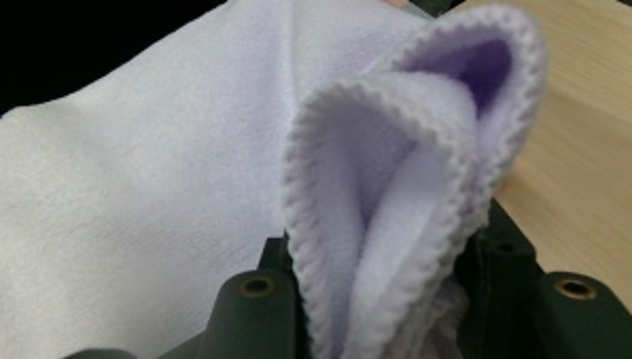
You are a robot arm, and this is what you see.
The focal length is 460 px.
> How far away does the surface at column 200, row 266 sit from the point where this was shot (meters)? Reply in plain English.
The surface at column 200, row 266 sits 0.131 m from the camera.
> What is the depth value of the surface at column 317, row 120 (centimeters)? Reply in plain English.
The surface at column 317, row 120 is at a depth of 7.4 cm.
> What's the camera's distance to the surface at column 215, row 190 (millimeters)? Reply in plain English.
The surface at column 215, row 190 appears at a camera distance of 136 mm.
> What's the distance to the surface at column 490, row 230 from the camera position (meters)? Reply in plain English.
From the viewpoint of this photo, the surface at column 490, row 230 is 0.081 m away.
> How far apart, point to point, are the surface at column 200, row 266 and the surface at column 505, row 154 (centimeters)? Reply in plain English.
The straight-line distance between the surface at column 200, row 266 and the surface at column 505, row 154 is 9.1 cm.
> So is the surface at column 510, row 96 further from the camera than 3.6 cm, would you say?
yes
